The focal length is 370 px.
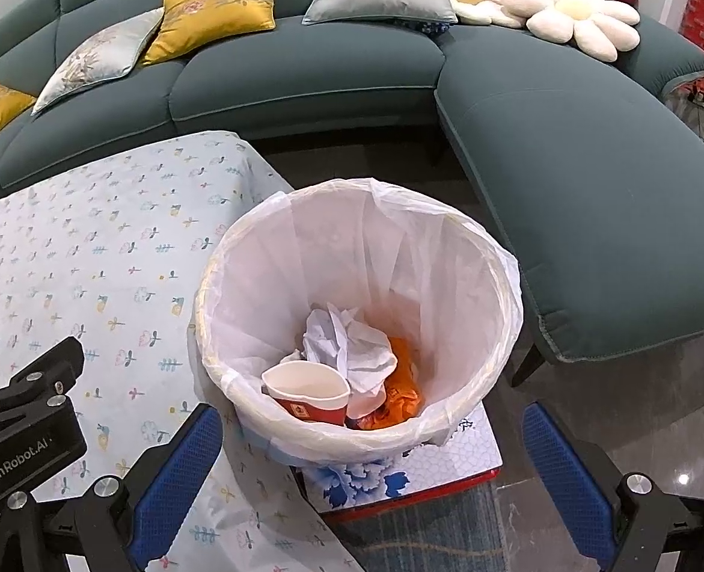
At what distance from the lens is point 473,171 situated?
638mm

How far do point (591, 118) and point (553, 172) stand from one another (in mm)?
244

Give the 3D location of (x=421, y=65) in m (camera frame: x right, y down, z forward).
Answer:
(0.164, -0.556, 0.806)

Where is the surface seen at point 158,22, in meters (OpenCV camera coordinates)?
(-0.678, -0.911, 0.914)

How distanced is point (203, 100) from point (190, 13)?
15.51 inches

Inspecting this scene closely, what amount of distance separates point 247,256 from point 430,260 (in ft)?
0.58

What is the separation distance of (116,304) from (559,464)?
375 mm

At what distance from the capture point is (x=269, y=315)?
391mm

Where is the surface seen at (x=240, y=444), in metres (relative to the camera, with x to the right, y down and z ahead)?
(-0.096, 0.133, 0.286)

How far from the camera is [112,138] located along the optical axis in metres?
0.80

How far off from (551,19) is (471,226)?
1111 millimetres

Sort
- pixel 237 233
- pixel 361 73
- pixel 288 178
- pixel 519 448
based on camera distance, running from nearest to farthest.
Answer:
pixel 237 233, pixel 519 448, pixel 361 73, pixel 288 178

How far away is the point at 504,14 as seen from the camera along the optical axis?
0.97m

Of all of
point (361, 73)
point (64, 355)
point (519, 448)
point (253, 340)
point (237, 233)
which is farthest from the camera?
point (361, 73)

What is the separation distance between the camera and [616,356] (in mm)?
411

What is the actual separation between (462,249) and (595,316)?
0.23m

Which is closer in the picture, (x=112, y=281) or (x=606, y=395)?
(x=112, y=281)

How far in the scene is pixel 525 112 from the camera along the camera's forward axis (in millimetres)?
587

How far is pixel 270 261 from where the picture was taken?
0.37m

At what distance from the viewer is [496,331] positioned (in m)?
0.27

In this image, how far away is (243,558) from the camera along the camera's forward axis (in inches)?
8.18

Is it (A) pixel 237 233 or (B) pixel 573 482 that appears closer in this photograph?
(B) pixel 573 482

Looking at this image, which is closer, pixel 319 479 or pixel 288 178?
pixel 319 479
